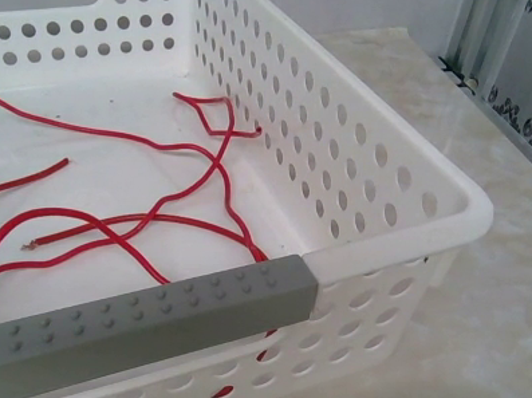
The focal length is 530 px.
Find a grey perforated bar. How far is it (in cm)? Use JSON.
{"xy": [18, 359], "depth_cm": 10.5}
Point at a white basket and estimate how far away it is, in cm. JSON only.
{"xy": [342, 188], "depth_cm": 22.0}
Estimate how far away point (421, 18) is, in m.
0.457
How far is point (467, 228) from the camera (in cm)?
14.2
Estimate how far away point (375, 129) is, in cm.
19.1
